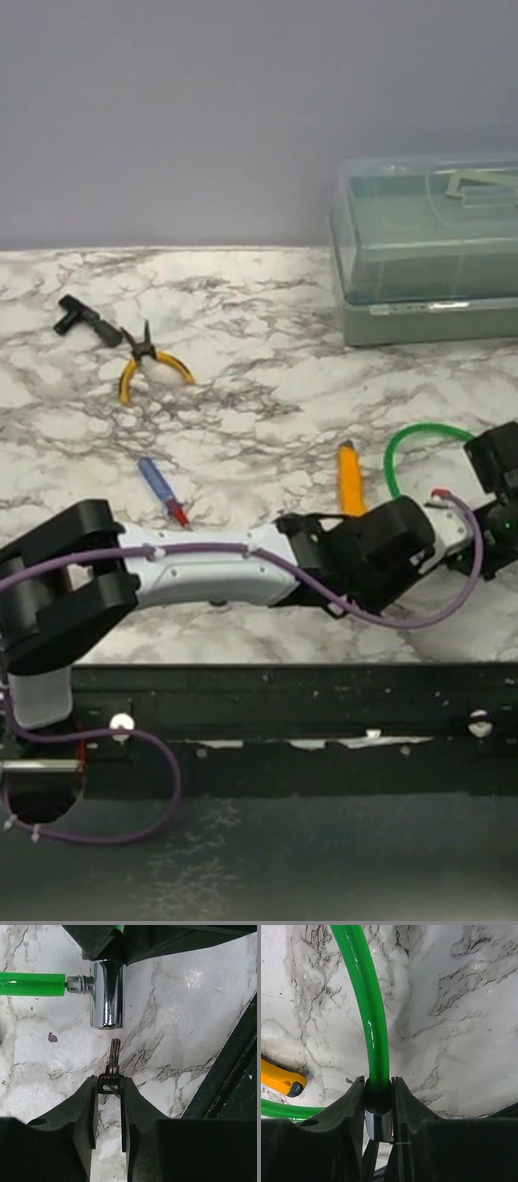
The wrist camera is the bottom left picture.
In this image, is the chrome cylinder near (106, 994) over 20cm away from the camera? No.
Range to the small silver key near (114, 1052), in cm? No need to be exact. It's 16cm away.
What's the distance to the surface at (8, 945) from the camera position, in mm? About 166mm.
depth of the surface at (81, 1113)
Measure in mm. I'd estimate 86mm.
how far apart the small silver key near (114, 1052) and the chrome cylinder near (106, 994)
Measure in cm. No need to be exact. About 5cm, straight-line.
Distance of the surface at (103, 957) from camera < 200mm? Yes.
